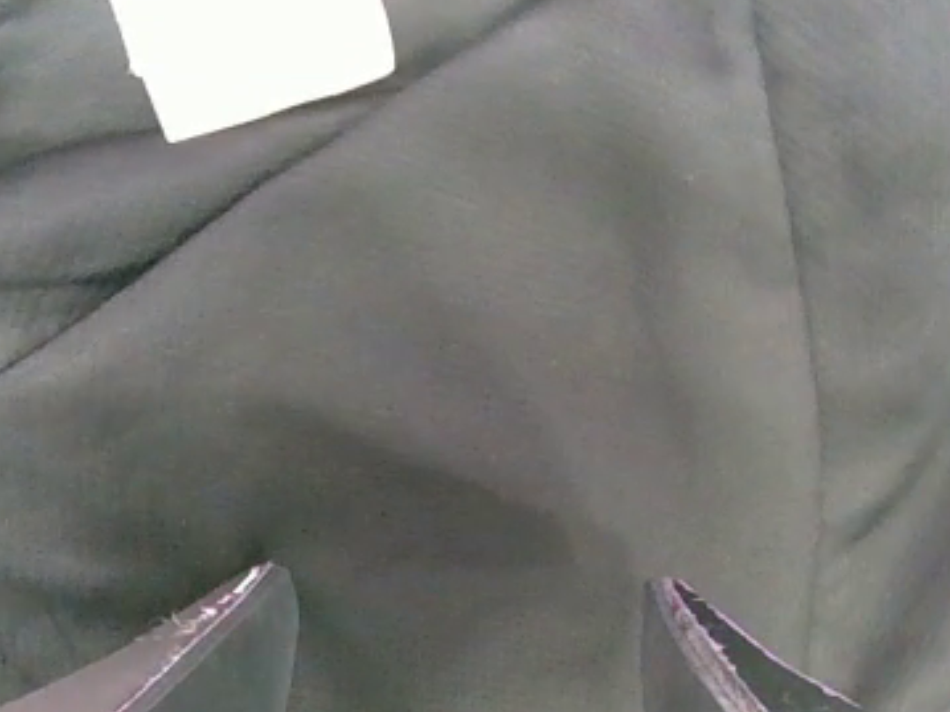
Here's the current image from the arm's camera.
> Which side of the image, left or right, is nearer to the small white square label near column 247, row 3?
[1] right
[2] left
[2] left
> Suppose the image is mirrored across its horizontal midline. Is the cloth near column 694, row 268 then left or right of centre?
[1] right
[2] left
[1] right
